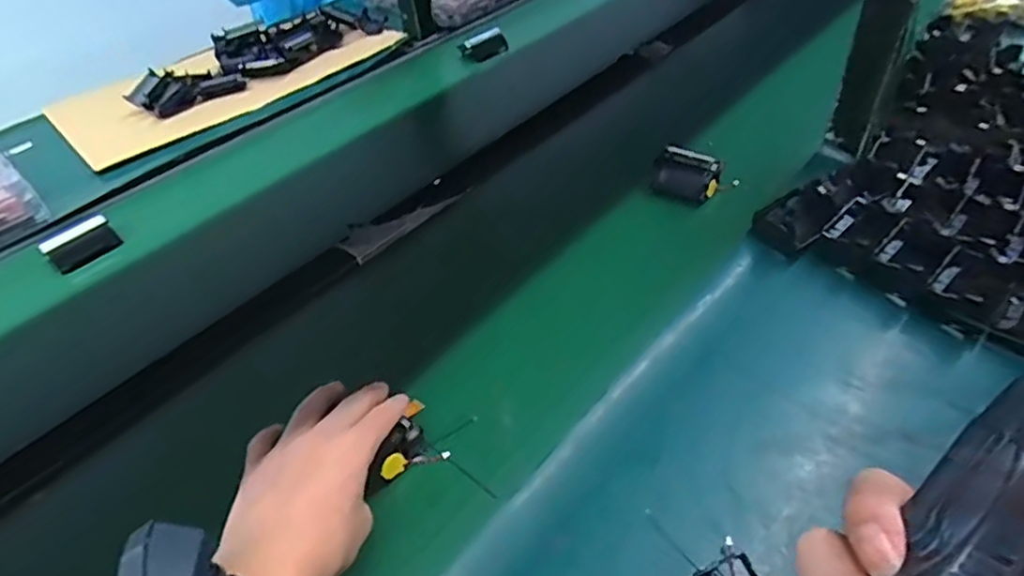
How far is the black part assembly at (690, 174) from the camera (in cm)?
68.5
